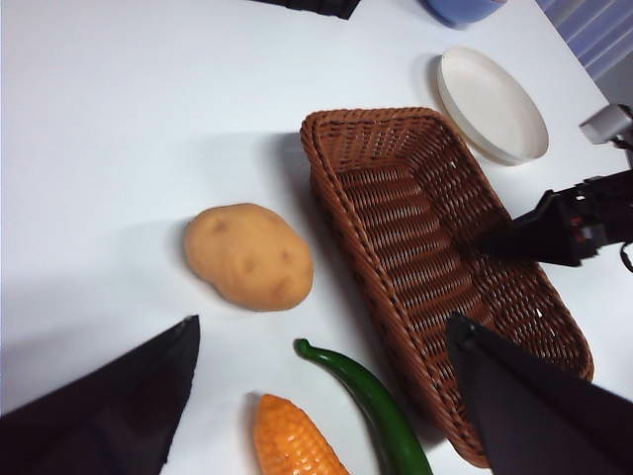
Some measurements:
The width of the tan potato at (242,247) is 4 in.
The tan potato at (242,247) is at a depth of 12 in.
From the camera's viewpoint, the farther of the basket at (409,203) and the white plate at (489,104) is the white plate.
